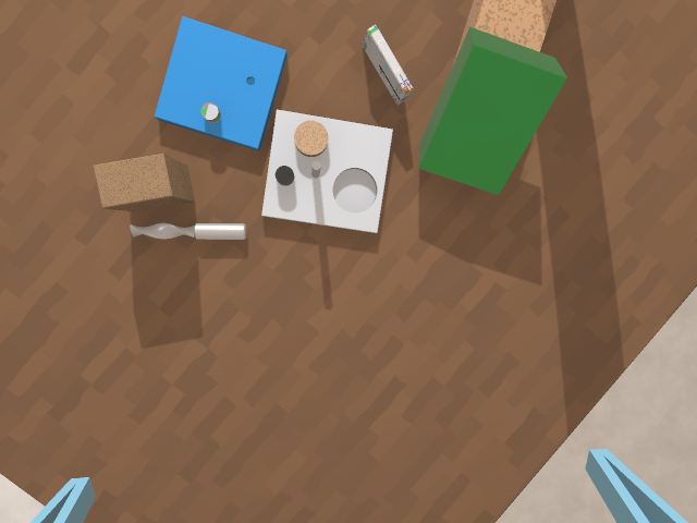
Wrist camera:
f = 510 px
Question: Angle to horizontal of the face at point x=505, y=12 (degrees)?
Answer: 0 deg

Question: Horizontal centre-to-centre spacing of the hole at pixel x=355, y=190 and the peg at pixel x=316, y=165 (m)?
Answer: 0.034 m

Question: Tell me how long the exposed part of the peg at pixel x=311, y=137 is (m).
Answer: 0.011 m

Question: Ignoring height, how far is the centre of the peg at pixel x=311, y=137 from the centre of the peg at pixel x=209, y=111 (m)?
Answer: 0.079 m

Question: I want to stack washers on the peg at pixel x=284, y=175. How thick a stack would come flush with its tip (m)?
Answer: 0.013 m

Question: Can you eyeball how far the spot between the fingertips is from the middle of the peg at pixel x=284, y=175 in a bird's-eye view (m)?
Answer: 0.096 m

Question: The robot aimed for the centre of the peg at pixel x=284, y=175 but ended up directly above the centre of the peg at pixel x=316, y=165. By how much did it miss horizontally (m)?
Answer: 0.024 m

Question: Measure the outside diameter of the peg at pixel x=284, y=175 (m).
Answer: 0.014 m

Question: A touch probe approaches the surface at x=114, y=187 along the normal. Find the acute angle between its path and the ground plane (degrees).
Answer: 90 deg

